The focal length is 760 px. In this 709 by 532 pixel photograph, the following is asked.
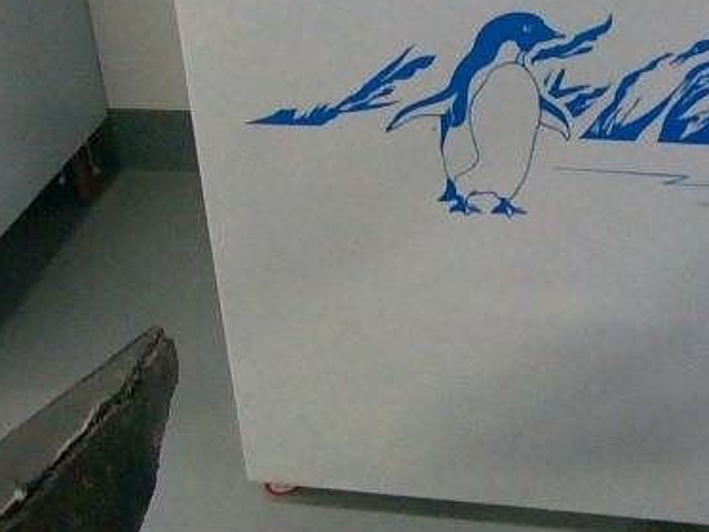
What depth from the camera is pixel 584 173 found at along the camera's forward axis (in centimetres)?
42.2

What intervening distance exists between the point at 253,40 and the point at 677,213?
10.22 inches

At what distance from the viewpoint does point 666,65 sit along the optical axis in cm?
38.0

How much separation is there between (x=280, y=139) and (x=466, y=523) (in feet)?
1.294

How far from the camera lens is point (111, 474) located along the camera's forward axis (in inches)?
3.40

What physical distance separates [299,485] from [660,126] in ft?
1.481

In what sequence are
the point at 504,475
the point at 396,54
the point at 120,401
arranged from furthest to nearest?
the point at 504,475, the point at 396,54, the point at 120,401

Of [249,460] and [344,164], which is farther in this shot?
[249,460]

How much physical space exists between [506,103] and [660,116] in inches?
3.29

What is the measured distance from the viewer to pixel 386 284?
49.0cm

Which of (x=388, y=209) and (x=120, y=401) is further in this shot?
(x=388, y=209)

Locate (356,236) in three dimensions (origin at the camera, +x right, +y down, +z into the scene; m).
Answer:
(0.002, -0.019, 0.473)

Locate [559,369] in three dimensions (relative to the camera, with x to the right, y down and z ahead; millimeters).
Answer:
(138, 69, 510)

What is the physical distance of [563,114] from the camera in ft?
1.328

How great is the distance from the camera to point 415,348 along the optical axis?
0.521 m

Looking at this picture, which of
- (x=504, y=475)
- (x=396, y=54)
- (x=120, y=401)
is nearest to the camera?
(x=120, y=401)

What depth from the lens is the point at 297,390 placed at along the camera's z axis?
56.9 centimetres

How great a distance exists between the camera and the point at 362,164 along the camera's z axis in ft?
1.456

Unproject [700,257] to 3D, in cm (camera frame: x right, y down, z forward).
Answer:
(20.5, -0.5, 43.7)

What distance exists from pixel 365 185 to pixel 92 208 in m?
0.694

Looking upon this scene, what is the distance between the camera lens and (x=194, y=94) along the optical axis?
436 millimetres

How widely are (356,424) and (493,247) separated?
7.79 inches
